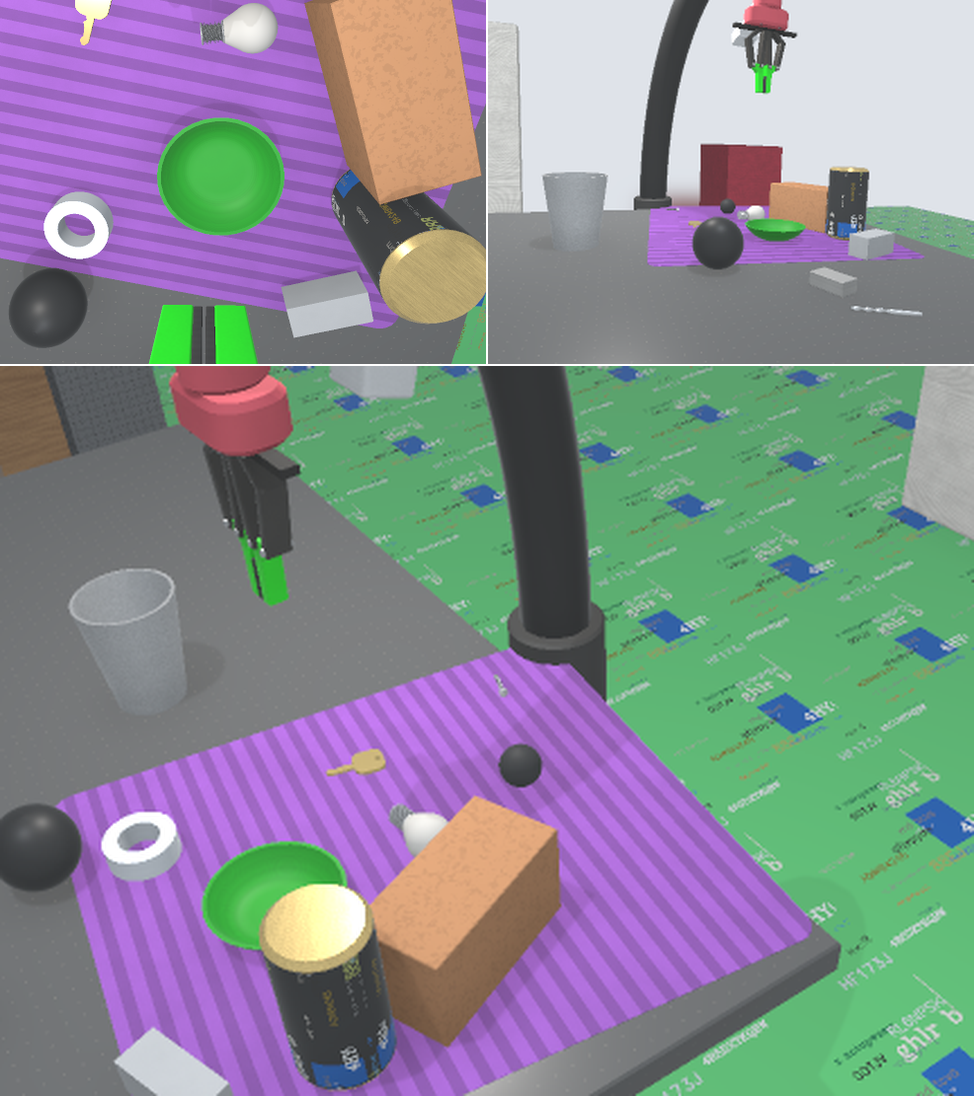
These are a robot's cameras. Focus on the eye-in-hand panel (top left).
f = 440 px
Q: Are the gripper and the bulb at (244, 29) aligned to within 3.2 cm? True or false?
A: False
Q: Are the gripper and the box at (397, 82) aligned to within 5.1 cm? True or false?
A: False
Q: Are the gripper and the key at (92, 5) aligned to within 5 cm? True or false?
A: False
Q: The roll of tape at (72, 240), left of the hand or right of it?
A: Left
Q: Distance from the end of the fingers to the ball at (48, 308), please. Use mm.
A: 272 mm
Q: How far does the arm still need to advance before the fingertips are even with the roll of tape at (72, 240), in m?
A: 0.237 m
